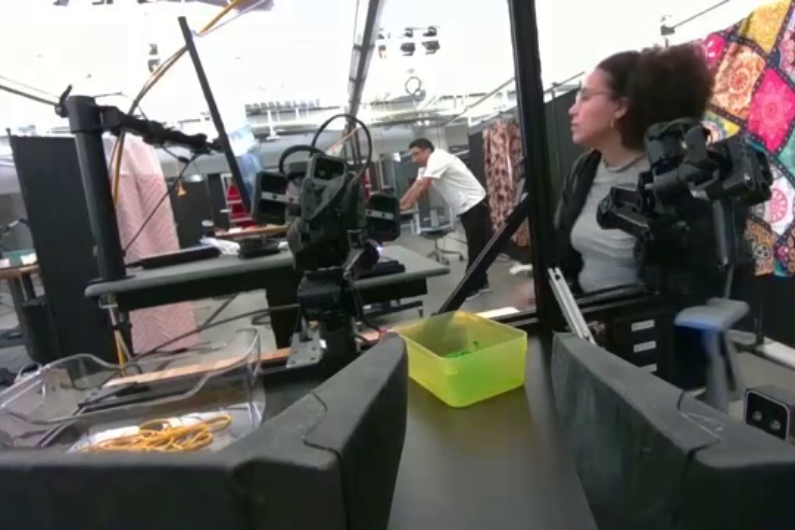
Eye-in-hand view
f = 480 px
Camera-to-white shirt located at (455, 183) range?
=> The white shirt located at (455, 183) sits about 4.55 m away.
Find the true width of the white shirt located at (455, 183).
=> Around 0.36 m, I'd say.
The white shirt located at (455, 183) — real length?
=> My estimate is 0.61 m.
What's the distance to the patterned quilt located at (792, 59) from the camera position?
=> It's 2.10 m away.
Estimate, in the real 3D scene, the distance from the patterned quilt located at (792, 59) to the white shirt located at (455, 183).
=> I'd say 2.83 m.
